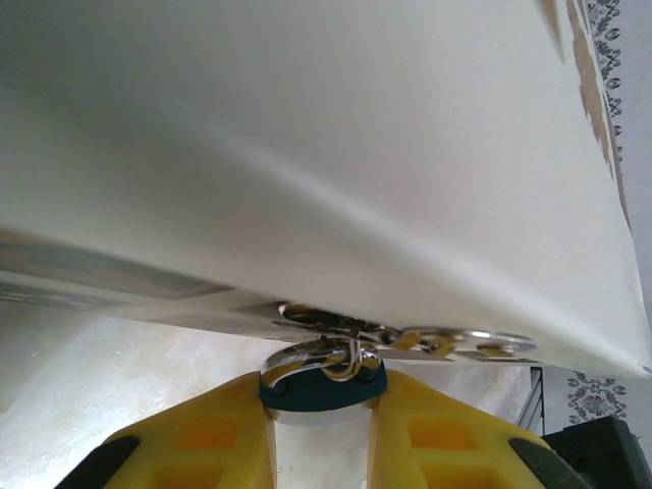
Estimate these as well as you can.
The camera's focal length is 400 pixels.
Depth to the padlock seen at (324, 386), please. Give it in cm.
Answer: 8 cm
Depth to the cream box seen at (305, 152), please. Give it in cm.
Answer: 4 cm
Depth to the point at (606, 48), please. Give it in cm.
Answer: 50 cm
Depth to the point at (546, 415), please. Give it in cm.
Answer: 62 cm
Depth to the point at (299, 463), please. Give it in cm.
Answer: 18 cm
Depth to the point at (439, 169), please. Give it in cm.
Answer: 5 cm
